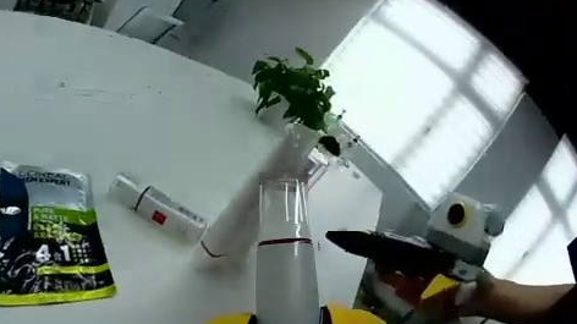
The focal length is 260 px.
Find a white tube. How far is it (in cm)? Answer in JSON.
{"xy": [286, 278], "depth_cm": 10.8}
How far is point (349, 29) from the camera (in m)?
2.222
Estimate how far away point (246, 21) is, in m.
2.590
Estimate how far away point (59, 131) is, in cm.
25.7
